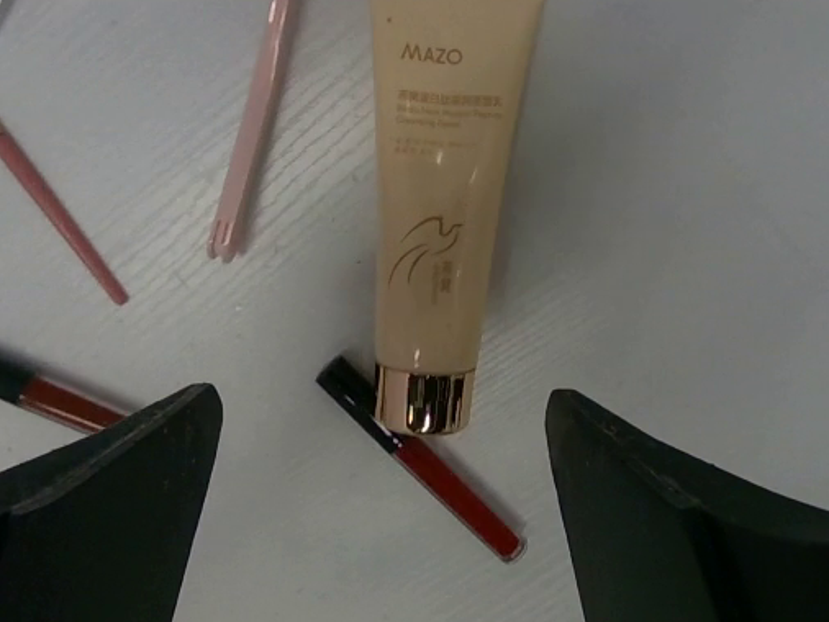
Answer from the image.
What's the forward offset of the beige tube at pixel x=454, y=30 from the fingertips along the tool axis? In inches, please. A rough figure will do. Approx. 4in
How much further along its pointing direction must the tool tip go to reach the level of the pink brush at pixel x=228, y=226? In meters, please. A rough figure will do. Approx. 0.08m
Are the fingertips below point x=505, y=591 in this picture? No
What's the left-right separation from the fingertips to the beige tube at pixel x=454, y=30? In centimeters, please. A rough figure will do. 2cm to the right
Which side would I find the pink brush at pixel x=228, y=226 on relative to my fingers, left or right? Left
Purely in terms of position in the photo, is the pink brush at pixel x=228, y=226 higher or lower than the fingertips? Higher
